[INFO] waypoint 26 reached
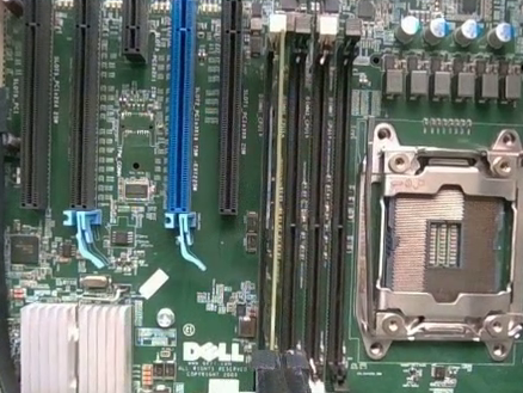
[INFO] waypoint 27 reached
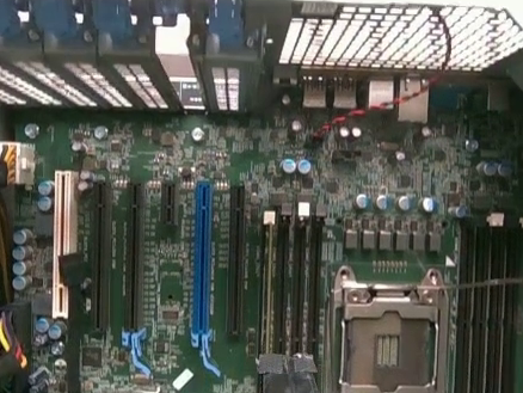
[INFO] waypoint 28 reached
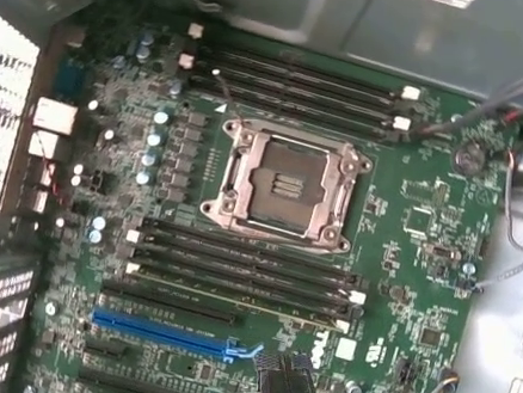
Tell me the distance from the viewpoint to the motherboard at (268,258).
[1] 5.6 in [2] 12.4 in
2
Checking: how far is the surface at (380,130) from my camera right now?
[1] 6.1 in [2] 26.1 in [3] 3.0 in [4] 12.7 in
4
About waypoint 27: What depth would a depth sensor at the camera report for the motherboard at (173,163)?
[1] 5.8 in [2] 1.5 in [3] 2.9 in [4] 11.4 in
4
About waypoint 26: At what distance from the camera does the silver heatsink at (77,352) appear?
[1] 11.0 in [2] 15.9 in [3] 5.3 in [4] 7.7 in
4
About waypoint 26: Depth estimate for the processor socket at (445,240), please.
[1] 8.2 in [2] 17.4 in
1
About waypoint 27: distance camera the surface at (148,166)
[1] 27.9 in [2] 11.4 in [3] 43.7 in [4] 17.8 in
2
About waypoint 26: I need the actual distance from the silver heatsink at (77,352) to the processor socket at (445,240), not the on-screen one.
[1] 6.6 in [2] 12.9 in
1
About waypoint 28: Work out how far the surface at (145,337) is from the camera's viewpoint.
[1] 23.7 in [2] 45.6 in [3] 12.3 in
3
